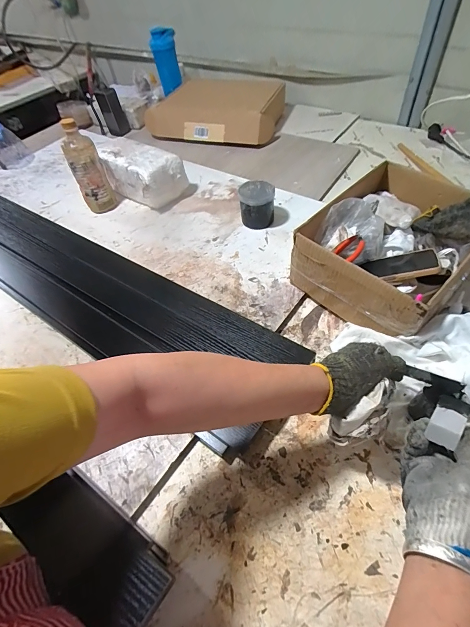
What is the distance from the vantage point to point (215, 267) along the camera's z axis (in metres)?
0.70

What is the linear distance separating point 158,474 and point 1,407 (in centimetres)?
28.7

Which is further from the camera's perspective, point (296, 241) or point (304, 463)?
point (296, 241)

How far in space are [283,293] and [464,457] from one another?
0.40 metres

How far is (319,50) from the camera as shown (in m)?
1.09

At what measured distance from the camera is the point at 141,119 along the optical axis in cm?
123.2

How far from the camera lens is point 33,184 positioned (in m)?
1.09

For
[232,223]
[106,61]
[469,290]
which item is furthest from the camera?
[106,61]

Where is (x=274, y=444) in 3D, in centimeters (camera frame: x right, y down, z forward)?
(5.9, 19.1, 44.7)

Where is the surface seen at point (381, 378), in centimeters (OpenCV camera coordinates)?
(17.3, 7.6, 35.8)

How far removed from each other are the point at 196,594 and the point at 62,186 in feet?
3.58

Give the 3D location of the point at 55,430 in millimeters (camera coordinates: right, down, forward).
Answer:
(-113, 75, 206)

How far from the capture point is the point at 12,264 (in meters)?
0.75

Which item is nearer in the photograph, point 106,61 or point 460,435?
point 460,435

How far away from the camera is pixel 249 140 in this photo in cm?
101.5

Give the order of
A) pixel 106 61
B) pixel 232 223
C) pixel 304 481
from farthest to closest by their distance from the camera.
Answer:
pixel 106 61, pixel 232 223, pixel 304 481

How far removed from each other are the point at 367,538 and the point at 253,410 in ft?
0.76

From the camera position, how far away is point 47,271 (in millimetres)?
701

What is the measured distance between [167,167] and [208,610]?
33.08 inches

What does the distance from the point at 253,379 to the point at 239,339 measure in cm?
20.3

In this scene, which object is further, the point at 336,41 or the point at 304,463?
the point at 336,41

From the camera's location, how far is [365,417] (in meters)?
0.34

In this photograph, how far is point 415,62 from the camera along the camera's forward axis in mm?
909
